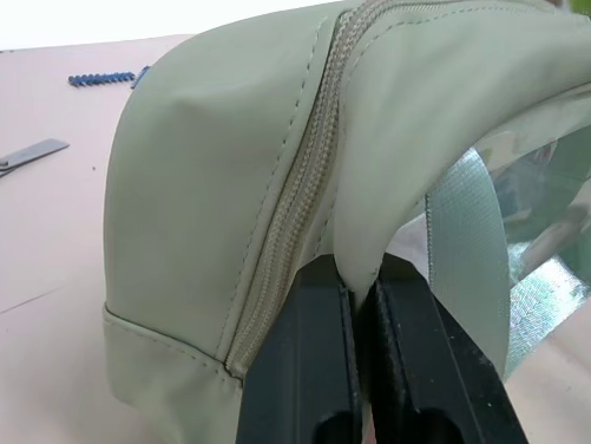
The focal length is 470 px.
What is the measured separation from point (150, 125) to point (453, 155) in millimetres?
72

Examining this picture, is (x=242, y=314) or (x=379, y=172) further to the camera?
(x=242, y=314)

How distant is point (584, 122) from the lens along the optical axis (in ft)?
0.504

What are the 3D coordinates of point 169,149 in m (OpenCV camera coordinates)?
(-0.030, -0.017, 0.114)

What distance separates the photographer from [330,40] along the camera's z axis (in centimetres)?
9.8

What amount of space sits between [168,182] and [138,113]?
19mm

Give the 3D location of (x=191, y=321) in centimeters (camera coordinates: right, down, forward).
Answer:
(-2.7, 2.6, 12.1)

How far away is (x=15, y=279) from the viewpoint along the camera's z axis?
9.47 inches

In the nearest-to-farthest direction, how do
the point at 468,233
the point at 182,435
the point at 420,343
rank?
the point at 420,343 → the point at 468,233 → the point at 182,435

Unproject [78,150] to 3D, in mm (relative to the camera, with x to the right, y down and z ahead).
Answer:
(-160, -53, 354)

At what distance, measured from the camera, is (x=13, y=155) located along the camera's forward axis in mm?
325

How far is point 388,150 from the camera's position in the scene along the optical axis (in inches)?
3.35

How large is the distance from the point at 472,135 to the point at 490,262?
0.033 metres

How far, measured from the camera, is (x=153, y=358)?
0.131 metres

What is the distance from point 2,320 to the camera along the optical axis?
21.8 centimetres

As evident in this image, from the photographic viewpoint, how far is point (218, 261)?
0.114 metres

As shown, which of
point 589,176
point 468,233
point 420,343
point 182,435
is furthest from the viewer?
point 589,176

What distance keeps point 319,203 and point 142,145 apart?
4.9cm

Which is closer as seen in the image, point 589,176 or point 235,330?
point 235,330

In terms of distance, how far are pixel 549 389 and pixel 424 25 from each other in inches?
8.53

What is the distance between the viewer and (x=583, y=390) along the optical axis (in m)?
0.243
